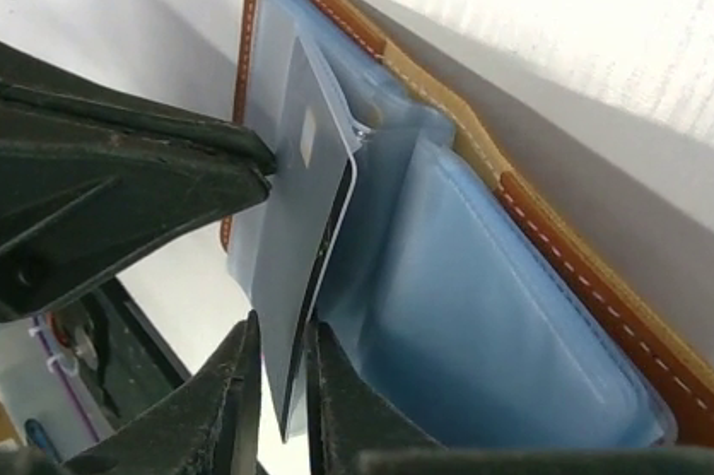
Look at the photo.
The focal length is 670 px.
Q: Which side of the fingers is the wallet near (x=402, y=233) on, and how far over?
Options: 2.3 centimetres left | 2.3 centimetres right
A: 2.3 centimetres right
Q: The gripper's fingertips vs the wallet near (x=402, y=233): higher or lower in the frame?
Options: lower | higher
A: lower
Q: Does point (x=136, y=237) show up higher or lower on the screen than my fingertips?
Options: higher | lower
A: higher
